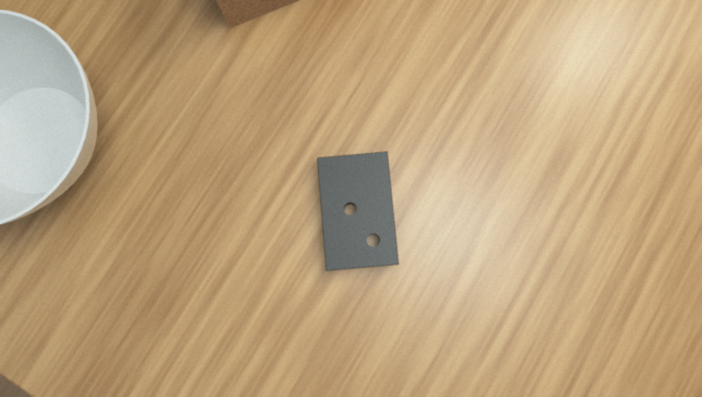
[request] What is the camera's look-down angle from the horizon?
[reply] ~82 degrees
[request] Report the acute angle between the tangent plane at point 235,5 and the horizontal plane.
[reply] ~90 degrees
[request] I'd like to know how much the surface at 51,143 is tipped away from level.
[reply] ~0 degrees
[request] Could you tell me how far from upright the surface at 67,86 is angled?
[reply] ~33 degrees
